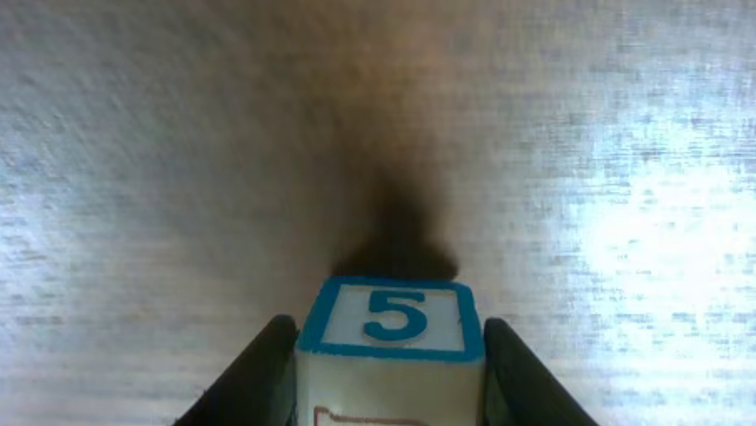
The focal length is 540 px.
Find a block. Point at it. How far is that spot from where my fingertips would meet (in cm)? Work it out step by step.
Where the fingertips would meet: pixel (384, 345), depth ≈ 9.5 cm
Block: pixel (388, 351), depth ≈ 7.9 cm
Ahead = object depth - fingertip depth = 7.9 - 9.5 = -1.6 cm
Right of the fingertips ≈ 0.1 cm
Down from the fingertips ≈ -0.5 cm
Distance = √(ahead² + right² + down²) = √((-1.6)² + 0.1² + (-0.5)²) = 1.7 cm
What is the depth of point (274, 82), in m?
0.089
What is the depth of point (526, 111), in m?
0.091
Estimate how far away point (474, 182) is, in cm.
9.9
